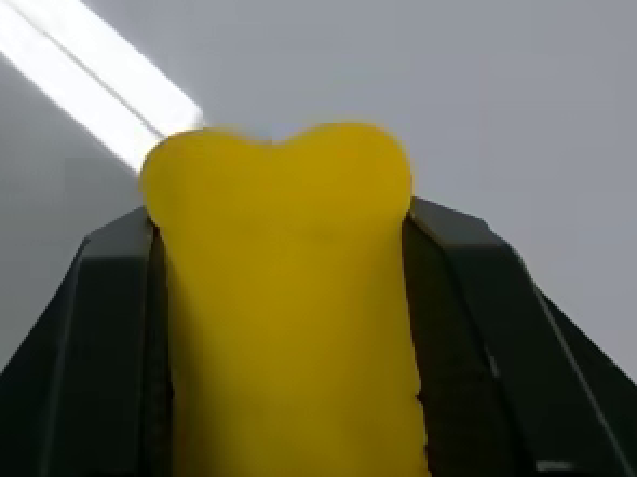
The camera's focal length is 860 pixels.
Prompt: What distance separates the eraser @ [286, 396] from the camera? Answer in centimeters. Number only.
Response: 8.5

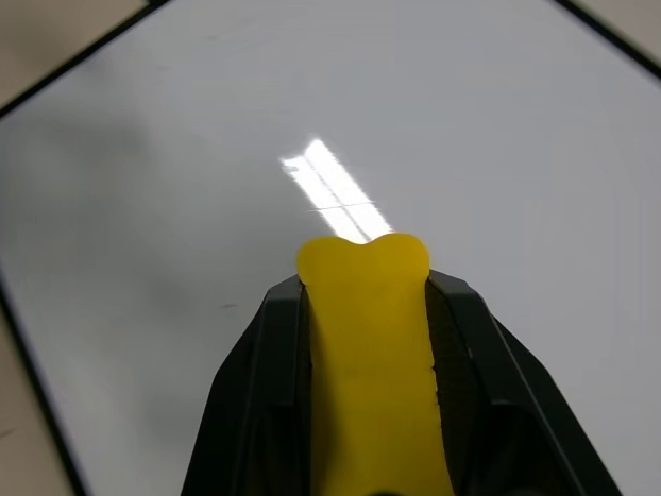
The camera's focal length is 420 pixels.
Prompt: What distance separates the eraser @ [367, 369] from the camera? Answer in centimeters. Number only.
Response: 8.3

